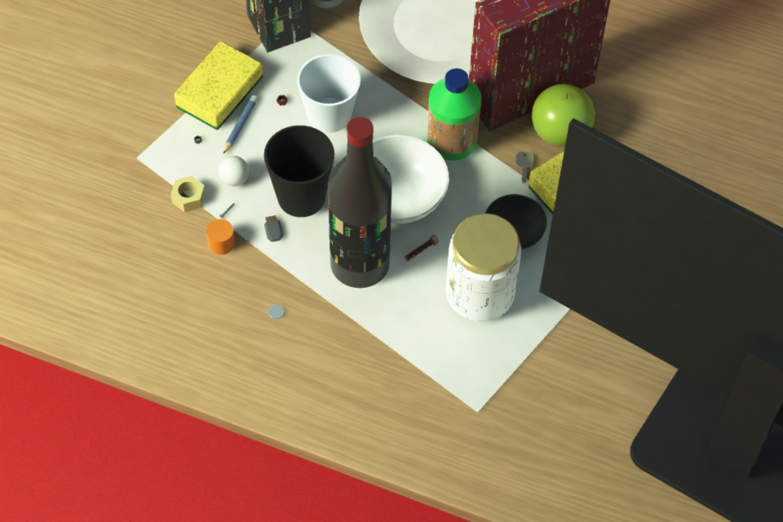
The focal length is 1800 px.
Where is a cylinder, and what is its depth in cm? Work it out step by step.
Position in the image: (220, 236)
Edges: (218, 220), (223, 253)
Apparent size = sqrt((223 - 218)^2 + (253 - 220)^2) = 33 px
Actual size ≈ 4.3 cm
Distance = focal length * actual size / apparent size = 1800 * 4.3 / 33 = 234.5 cm
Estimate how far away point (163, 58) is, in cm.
244.6
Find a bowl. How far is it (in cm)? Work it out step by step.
Position in the image: (521, 217)
Edges: (500, 196), (541, 237)
Apparent size = sqrt((541 - 500)^2 + (237 - 196)^2) = 58 px
Actual size ≈ 7.5 cm
Distance = focal length * actual size / apparent size = 1800 * 7.5 / 58 = 232.8 cm
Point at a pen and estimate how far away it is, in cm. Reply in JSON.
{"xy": [241, 122], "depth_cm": 238.1}
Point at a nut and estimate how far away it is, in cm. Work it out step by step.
Position in the image: (186, 186)
Edges: (183, 177), (192, 210)
Apparent size = sqrt((192 - 183)^2 + (210 - 177)^2) = 34 px
Actual size ≈ 4.5 cm
Distance = focal length * actual size / apparent size = 1800 * 4.5 / 34 = 238.2 cm
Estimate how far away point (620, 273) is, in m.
1.998
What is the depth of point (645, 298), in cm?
200.7
